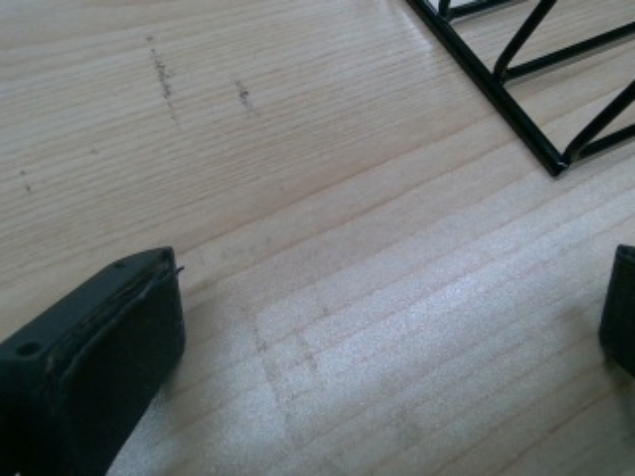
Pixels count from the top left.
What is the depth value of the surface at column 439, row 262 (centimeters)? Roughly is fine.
Roughly 10 centimeters.
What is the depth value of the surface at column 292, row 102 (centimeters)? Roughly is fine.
Roughly 13 centimeters.
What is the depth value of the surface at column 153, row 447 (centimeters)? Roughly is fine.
Roughly 9 centimeters.
